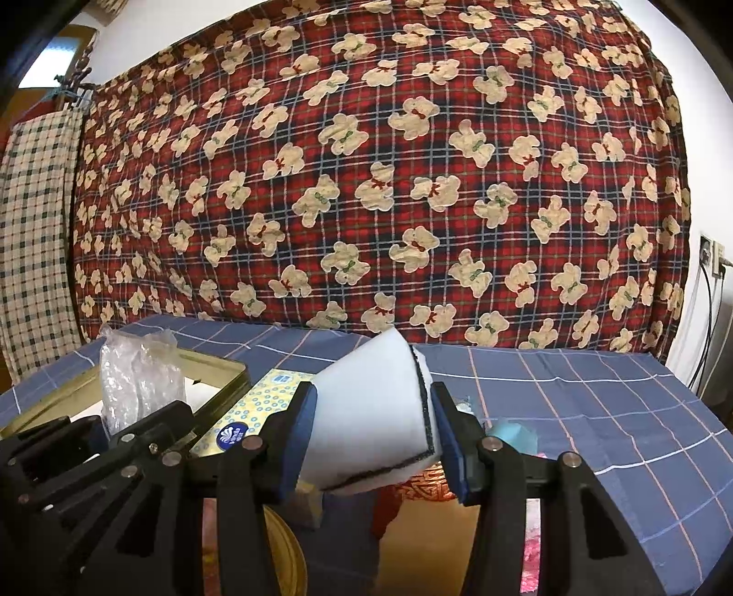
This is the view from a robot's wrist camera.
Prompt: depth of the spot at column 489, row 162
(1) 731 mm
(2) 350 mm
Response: (2) 350 mm

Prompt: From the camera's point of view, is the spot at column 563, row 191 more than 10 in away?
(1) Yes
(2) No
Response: (1) Yes

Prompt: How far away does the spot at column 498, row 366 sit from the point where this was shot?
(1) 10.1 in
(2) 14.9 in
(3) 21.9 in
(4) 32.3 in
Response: (2) 14.9 in

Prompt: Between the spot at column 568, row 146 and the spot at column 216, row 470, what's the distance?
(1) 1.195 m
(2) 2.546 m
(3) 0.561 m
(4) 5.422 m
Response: (3) 0.561 m

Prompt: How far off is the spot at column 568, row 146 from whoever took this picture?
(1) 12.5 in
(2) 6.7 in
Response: (1) 12.5 in

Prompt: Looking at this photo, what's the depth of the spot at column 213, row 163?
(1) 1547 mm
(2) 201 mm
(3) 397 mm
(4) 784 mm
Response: (3) 397 mm

